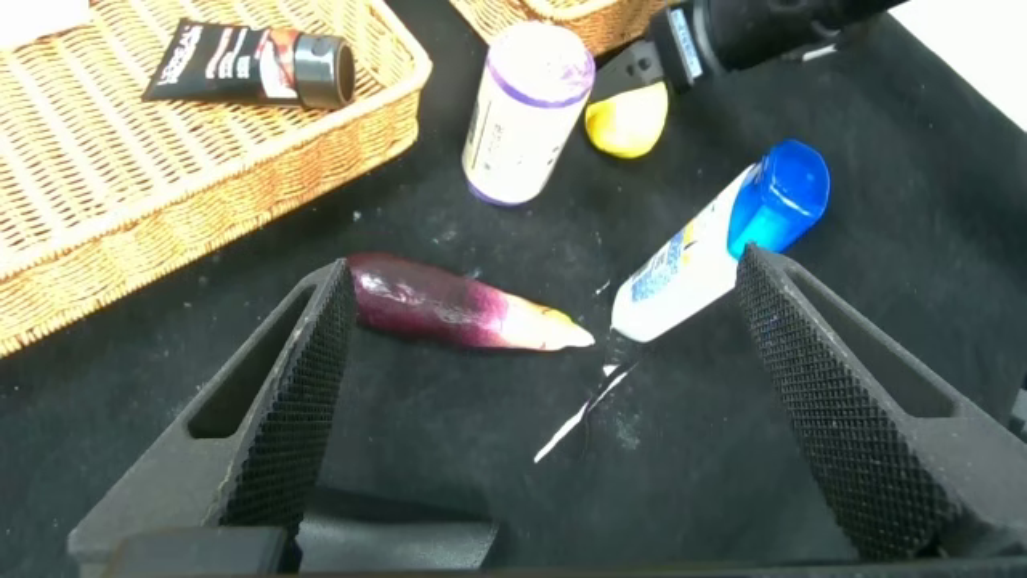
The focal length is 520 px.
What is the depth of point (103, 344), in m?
0.286
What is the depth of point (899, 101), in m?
0.569
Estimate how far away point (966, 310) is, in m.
0.459
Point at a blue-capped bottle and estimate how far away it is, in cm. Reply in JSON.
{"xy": [767, 207], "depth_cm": 23.2}
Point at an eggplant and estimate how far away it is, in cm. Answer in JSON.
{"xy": [419, 302], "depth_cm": 30.4}
